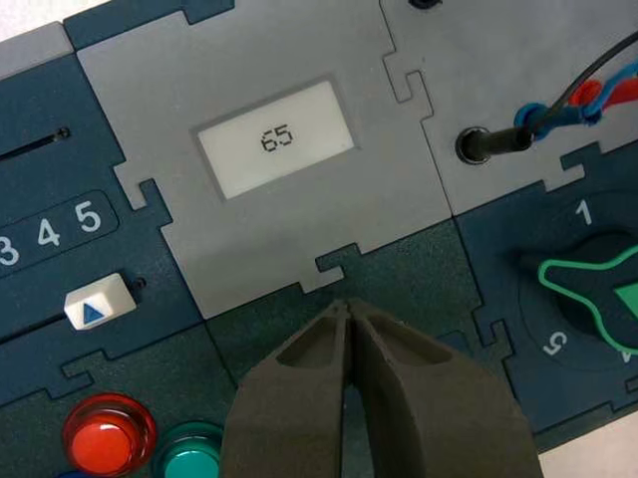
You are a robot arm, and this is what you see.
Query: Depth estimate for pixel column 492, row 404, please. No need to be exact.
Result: 7 centimeters
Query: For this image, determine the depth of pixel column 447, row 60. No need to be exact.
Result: 15 centimeters
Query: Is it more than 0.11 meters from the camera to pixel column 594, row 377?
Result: yes
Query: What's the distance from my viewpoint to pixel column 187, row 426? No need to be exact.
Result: 16 centimeters
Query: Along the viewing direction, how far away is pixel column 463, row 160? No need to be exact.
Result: 16 centimeters
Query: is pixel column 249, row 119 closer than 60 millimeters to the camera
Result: no
